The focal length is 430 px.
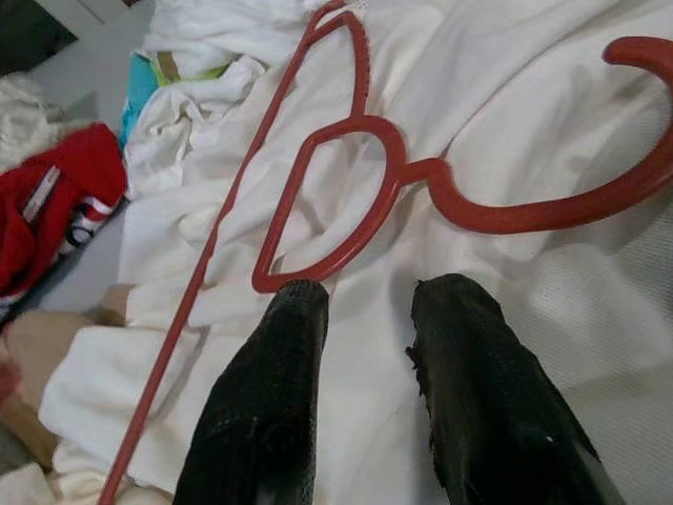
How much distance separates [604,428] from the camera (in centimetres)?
9.0

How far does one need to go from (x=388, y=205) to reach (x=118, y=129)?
402mm

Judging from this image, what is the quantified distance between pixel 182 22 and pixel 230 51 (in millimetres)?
64

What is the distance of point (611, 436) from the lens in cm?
8.9

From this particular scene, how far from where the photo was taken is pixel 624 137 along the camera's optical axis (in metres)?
0.107

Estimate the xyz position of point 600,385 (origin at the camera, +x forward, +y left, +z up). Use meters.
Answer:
(0.093, -0.059, -0.030)

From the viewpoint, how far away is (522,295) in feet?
0.363

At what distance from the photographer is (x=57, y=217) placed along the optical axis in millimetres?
331

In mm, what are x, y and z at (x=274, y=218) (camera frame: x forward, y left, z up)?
(197, 29, 14)

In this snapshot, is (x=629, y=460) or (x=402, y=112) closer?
(x=629, y=460)

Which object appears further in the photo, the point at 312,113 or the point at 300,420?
the point at 312,113

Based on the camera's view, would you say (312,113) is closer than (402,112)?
No

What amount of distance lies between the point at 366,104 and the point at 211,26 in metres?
0.182

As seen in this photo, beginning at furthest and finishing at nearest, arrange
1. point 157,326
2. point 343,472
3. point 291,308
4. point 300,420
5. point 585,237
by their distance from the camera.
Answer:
point 157,326, point 343,472, point 585,237, point 291,308, point 300,420

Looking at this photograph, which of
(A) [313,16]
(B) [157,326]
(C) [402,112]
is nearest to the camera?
(C) [402,112]

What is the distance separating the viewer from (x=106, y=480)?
180mm

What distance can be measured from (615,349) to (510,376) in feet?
0.151

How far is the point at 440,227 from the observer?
0.135 metres

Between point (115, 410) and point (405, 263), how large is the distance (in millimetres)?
158

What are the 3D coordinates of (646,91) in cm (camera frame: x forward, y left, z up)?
(11.0, -8.1, 4.1)

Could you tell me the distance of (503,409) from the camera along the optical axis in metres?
0.060

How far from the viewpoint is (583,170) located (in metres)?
0.111

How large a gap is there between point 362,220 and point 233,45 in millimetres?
220
